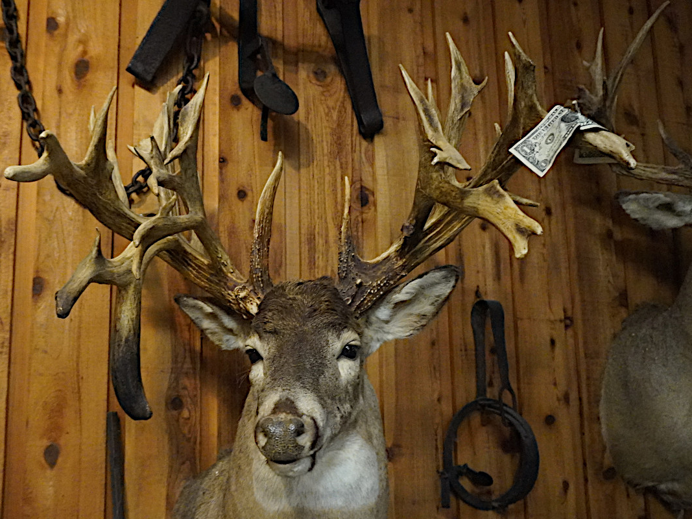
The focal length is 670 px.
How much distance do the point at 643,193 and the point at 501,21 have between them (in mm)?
1042

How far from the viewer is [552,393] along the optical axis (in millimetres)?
2800

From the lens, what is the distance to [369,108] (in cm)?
273

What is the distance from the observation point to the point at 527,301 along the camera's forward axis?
2859mm

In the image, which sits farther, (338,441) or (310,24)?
(310,24)

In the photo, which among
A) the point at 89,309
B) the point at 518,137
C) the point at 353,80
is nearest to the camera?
the point at 518,137

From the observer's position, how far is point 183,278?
241cm

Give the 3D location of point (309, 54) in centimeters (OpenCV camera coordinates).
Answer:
(-15, -86, 278)

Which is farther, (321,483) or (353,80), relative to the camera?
(353,80)

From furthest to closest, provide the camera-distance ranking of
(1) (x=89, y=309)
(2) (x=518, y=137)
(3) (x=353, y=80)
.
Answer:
1. (3) (x=353, y=80)
2. (1) (x=89, y=309)
3. (2) (x=518, y=137)

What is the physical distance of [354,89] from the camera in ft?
8.96

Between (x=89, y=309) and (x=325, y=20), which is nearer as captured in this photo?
(x=89, y=309)

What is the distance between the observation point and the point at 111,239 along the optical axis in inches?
93.5

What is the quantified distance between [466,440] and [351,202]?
105 centimetres

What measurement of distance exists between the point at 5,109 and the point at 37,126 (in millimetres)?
146

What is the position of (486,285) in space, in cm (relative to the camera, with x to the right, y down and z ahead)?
(59, 11, 281)

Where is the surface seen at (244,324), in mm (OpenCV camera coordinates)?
(-316, 201, 2082)

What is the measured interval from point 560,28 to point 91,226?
235 cm

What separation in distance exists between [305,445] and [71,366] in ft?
3.54

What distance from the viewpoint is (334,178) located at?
2.70m

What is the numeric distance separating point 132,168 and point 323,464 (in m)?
1.31

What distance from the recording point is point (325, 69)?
279 centimetres

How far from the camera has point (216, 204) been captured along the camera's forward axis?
2.49 meters
